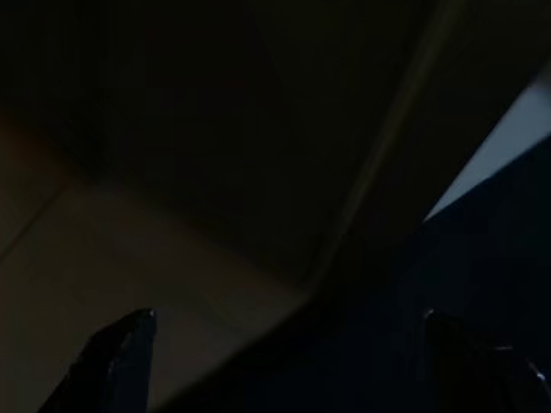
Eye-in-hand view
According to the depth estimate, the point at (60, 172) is 32 inches from the camera.
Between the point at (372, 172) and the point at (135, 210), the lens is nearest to the point at (372, 172).
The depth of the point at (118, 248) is 30 inches.
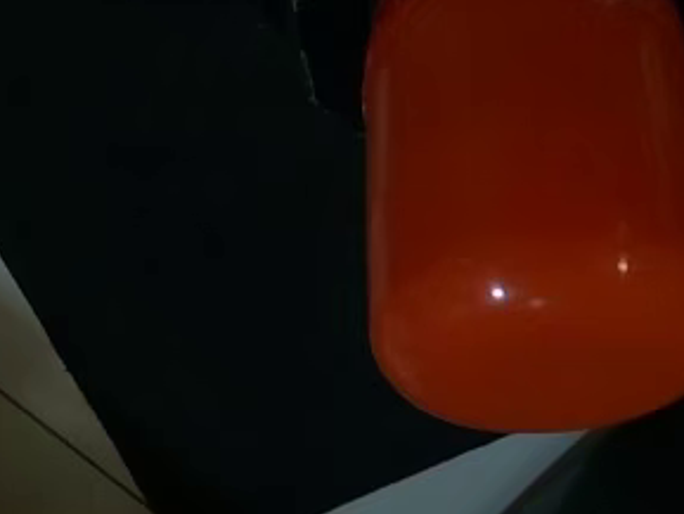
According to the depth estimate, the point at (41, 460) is 32 inches from the camera.
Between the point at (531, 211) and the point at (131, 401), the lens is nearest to the point at (531, 211).
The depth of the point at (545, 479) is 31 inches.
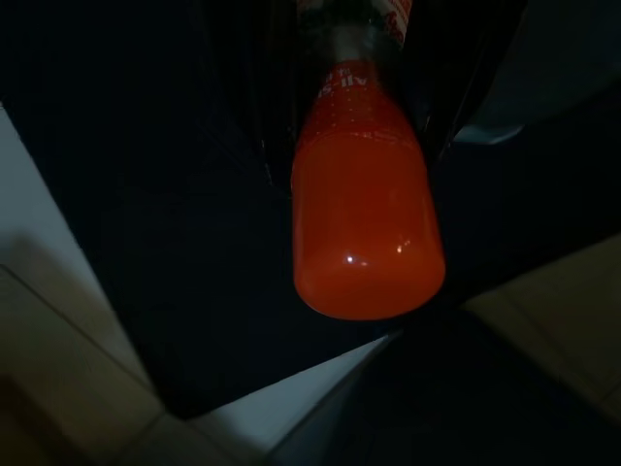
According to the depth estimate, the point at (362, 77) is 3 inches from the camera.
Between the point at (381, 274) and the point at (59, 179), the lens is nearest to the point at (381, 274).
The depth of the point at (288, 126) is 3 inches.
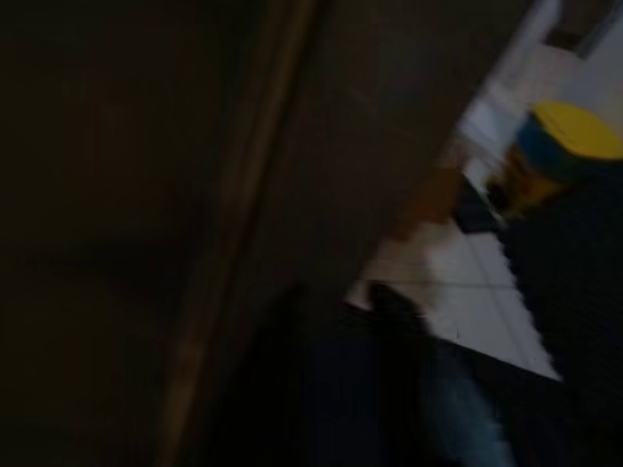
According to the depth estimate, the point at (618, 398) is 37 inches from the camera.
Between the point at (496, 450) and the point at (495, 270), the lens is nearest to the point at (496, 450).
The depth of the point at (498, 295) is 44 inches.
